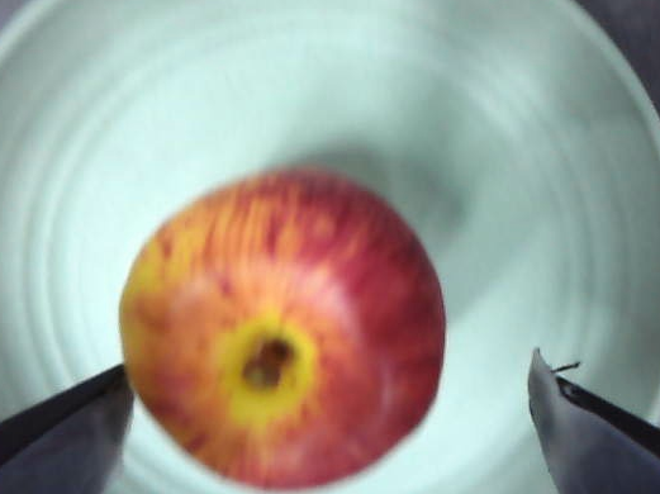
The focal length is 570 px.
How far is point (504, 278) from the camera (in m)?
0.167
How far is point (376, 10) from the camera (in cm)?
15.0
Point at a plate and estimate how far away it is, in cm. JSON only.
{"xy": [463, 89], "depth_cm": 15.9}
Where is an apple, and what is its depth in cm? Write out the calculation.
Location: (283, 313)
Edge pixels: (154, 417), (418, 242)
Size in the image = √((418 − 154)² + (417 − 242)²) = 317 px
Real size ≈ 6.1 cm
Distance = focal length × real size ÷ size in the image = 570 × 6.1 ÷ 317 = 11.0 cm
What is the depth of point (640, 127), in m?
0.151
